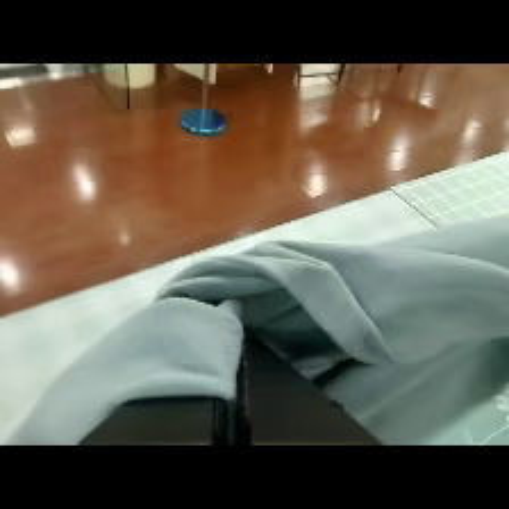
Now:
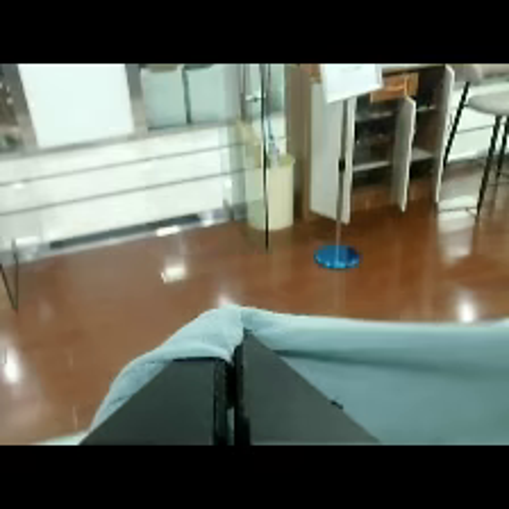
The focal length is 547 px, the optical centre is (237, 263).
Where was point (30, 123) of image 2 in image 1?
out of view
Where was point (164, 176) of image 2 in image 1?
out of view
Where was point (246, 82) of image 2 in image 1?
out of view
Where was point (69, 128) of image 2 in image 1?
out of view
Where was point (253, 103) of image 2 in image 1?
out of view
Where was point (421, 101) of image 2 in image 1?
out of view
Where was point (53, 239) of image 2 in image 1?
out of view
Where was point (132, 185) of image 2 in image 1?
out of view
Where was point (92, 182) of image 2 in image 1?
out of view
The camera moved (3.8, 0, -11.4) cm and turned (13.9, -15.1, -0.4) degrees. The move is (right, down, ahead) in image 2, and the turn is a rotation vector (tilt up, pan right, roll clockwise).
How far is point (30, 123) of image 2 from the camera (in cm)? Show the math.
In image 1: out of view, so can't triangulate
Depth ~ 298.2 cm
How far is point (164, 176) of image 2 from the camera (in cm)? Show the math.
In image 1: out of view, so can't triangulate
Depth ~ 335.6 cm
